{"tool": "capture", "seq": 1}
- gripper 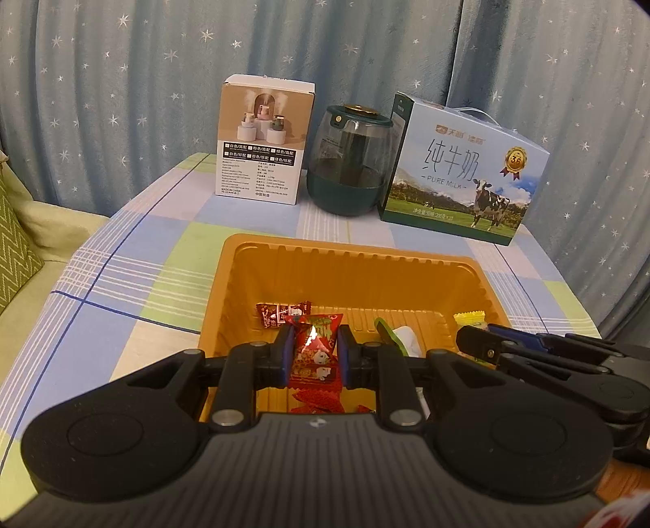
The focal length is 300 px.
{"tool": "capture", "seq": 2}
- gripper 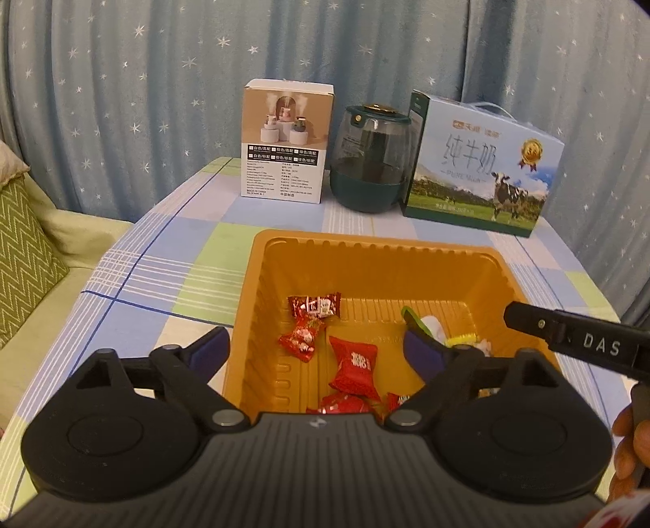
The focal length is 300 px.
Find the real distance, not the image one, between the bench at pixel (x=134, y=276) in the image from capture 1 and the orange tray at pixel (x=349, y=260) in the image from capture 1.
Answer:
243 millimetres.
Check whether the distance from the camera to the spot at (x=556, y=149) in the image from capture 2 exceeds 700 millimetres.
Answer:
No.
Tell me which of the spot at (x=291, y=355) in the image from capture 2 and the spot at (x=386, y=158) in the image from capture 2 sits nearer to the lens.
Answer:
The spot at (x=291, y=355) in the image from capture 2.
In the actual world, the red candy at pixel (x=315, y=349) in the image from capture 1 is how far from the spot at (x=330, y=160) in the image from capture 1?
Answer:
344 millimetres.
